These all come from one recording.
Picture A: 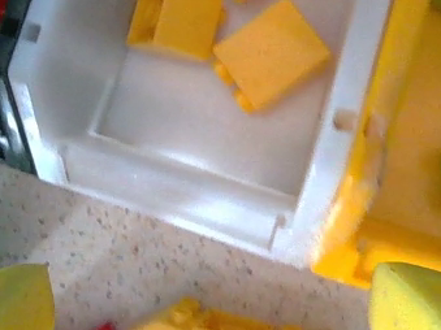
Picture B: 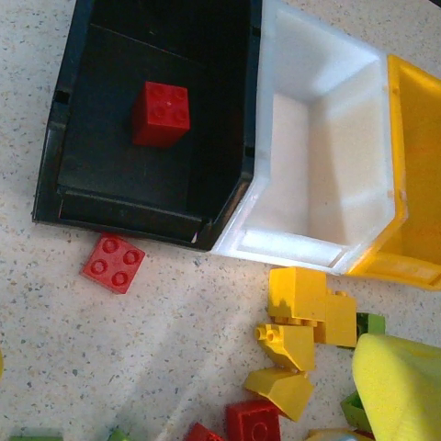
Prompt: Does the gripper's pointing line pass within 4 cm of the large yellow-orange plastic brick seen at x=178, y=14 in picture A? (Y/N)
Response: Y

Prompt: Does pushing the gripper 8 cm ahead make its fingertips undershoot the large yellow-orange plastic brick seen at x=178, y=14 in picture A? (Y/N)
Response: Y

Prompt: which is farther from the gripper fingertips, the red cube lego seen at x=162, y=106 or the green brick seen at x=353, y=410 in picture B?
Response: the green brick

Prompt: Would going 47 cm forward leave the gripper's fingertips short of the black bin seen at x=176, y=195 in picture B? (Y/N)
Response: N

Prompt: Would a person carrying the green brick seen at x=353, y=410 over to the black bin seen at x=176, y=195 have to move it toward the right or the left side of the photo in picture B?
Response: left

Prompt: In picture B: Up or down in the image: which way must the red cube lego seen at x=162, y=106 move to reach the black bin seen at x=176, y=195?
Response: down

